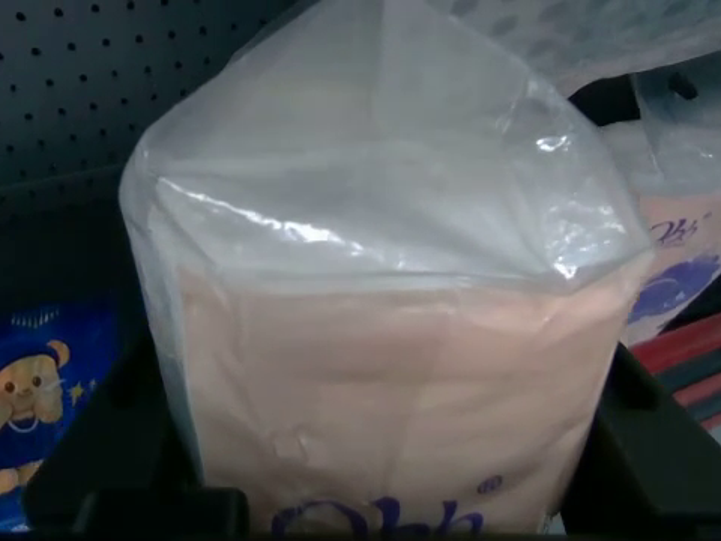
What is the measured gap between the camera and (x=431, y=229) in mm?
71

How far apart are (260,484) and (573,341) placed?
52 mm

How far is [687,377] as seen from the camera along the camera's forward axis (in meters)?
0.955

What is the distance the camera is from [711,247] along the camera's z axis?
34.1 cm

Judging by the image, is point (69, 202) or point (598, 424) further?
point (69, 202)

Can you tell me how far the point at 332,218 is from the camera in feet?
0.227

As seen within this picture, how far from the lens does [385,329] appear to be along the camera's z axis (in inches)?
2.61

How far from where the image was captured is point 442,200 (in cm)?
7.4

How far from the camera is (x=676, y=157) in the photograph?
0.910ft

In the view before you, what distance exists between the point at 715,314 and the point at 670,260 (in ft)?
0.684

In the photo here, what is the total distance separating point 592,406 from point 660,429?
1.2cm

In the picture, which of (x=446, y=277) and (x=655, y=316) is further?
(x=655, y=316)

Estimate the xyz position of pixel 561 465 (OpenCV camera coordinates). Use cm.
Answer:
(3.3, 3.3, 8.5)

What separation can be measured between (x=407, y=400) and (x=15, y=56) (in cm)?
42.4

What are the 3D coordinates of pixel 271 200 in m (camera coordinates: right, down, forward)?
(-0.013, -0.010, 0.069)

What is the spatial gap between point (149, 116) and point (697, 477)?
1.491 feet

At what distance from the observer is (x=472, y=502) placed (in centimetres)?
8.2

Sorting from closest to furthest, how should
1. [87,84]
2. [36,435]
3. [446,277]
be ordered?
[446,277] < [36,435] < [87,84]

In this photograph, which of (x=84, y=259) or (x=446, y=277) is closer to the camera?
(x=446, y=277)

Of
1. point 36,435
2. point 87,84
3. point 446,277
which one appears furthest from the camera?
point 87,84

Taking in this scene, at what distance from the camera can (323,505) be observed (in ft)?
0.259

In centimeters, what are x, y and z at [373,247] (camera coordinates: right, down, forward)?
(0.2, -0.3, 6.7)

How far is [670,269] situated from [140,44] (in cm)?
42.1
